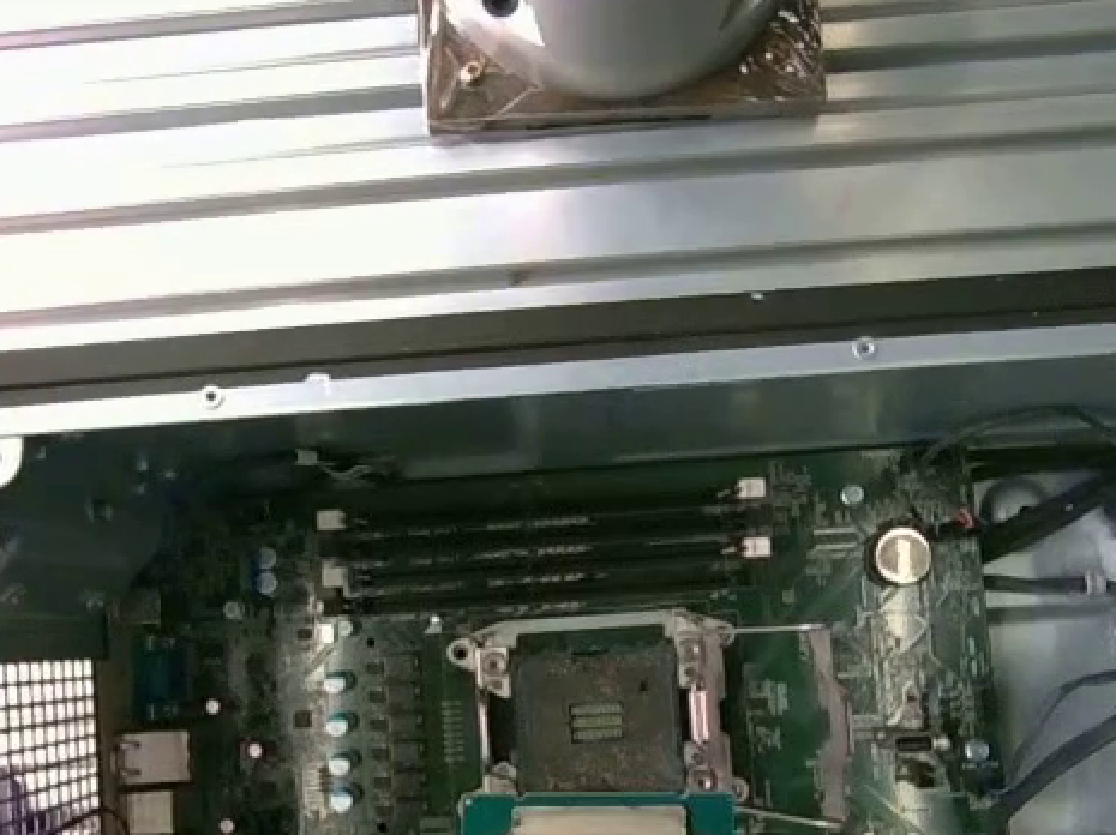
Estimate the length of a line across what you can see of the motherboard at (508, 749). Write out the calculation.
True size ≈ 30.0 cm
Edges: (120, 765), (988, 731)
Apparent size = √((988 − 120)² + (765 − 731)²) = 869 px
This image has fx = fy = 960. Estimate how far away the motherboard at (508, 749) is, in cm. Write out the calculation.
Depth = focal length × true size ÷ apparent size = 960 × 30.0 ÷ 869 = 33.1 cm
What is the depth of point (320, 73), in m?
0.387
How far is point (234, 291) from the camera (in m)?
0.380
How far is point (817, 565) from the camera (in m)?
0.344
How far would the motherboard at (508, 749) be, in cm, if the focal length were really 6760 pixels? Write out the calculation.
Depth = focal length × true size ÷ apparent size = 6760 × 30.0 ÷ 869 = 233.4 cm
